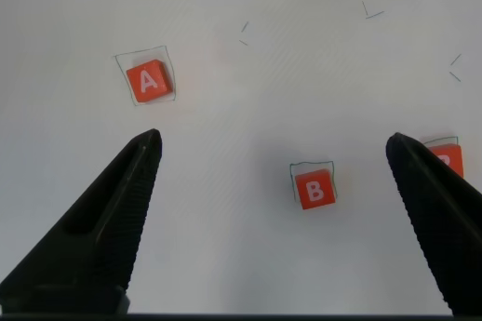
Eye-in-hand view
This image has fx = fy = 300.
How wide must the gripper open to fit around the block at pixel 313,181?
Approximately 2.9 cm

